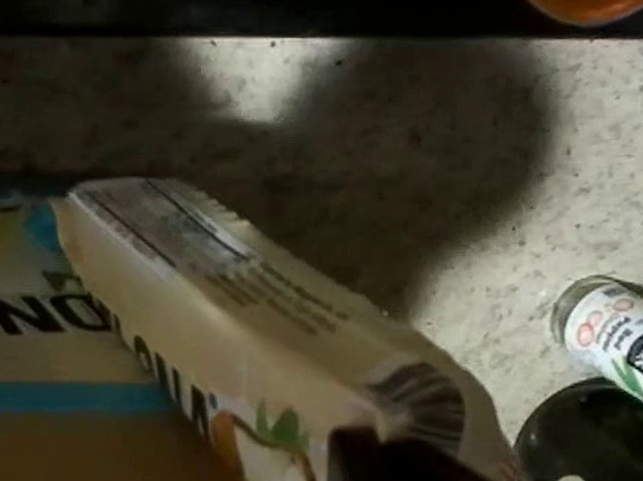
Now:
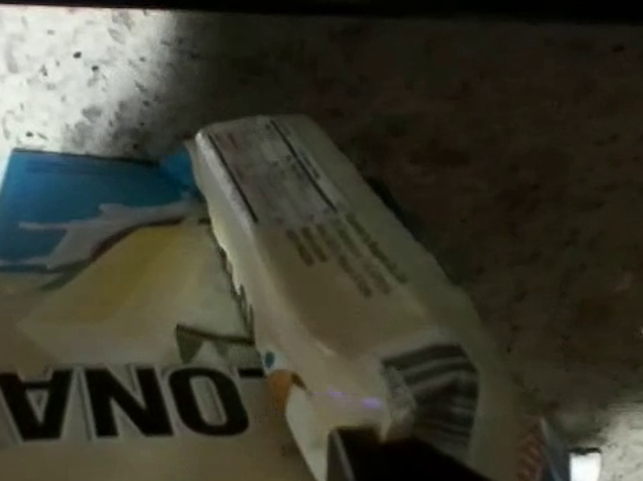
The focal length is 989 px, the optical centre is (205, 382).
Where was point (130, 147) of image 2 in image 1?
out of view
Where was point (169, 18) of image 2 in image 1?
out of view
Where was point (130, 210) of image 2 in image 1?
out of view
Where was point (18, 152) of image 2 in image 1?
out of view
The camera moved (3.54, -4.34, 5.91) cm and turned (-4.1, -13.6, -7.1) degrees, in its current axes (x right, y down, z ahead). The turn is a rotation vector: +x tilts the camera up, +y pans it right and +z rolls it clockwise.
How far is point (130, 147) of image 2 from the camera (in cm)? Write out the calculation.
In image 1: out of view, so can't triangulate
Depth by eye: about 35.7 cm
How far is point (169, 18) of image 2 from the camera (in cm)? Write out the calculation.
In image 1: out of view, so can't triangulate
Depth by eye: about 33.4 cm
